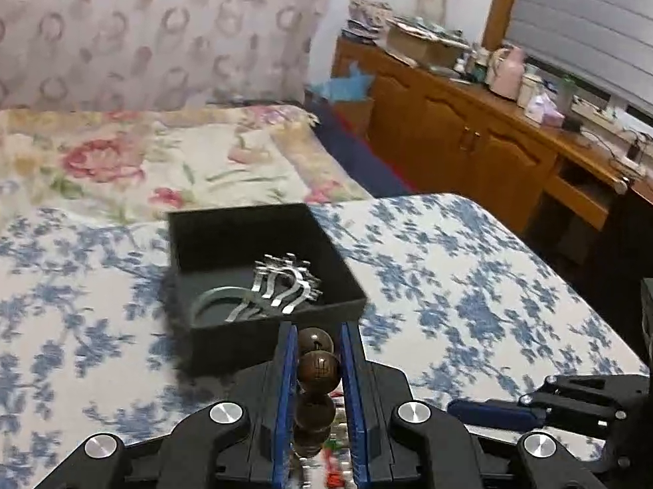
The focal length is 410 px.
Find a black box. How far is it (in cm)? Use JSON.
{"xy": [214, 246], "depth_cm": 35.8}
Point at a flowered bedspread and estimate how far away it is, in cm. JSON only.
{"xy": [45, 345], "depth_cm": 25.5}
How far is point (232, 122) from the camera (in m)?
1.406
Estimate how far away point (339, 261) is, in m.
0.325
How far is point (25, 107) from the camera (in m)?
1.620
